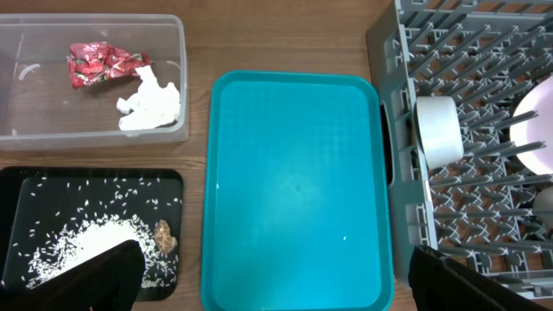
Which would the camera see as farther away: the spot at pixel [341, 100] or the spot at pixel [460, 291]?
spot at pixel [341, 100]
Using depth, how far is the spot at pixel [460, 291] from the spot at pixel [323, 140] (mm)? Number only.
435
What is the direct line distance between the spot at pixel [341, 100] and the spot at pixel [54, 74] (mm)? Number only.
507
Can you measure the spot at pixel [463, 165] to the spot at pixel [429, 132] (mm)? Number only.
162
